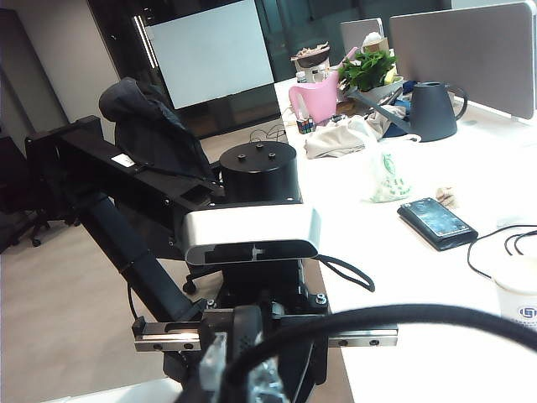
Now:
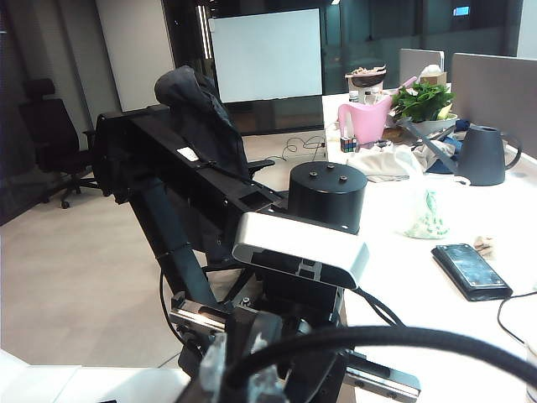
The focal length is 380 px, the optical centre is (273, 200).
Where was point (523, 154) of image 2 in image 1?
[469, 101]
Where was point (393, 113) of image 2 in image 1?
[342, 87]
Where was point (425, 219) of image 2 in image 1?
[387, 182]
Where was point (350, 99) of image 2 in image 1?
[298, 81]
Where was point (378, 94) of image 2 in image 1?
[326, 71]
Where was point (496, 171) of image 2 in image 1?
[447, 123]
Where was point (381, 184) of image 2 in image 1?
[342, 157]
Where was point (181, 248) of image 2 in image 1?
[142, 256]
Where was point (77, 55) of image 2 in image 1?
[18, 88]
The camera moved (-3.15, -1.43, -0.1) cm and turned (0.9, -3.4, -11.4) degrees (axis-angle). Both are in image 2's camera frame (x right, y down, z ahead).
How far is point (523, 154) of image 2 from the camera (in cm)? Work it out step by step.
Match in image 1: (469, 101)
Lens distortion: small
With the camera's turn undone = (469, 101) rotated by (-0.9, 3.4, 11.4) degrees = (514, 148)
Parallax in x = 514 - 523 = -9 px, too small to triangulate
Depth ≈ 142.7 cm
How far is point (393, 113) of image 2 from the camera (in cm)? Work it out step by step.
Match in image 1: (342, 87)
Lens distortion: small
With the camera's turn undone = (342, 87) rotated by (-0.9, 3.4, 11.4) degrees = (386, 110)
Parallax in x = 386 - 393 = -7 px, too small to triangulate
Depth ≈ 166.2 cm
